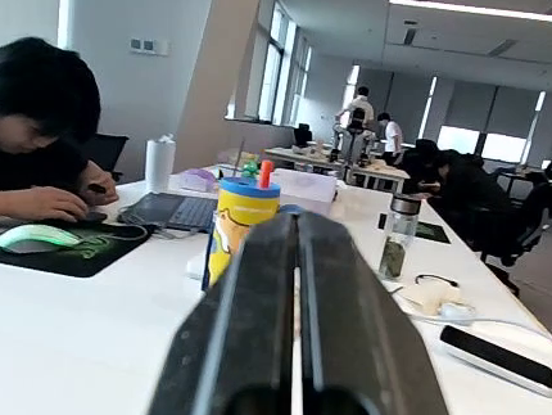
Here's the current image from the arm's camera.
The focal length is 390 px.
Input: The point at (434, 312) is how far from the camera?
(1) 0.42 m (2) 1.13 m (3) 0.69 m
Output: 3
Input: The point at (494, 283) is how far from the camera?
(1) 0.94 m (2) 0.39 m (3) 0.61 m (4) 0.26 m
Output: 1
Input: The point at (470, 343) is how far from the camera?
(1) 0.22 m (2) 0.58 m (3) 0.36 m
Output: 2
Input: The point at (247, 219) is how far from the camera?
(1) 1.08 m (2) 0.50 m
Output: 2
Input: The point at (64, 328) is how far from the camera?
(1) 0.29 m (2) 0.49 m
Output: 2
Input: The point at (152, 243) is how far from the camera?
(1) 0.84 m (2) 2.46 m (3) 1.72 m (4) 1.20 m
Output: 1
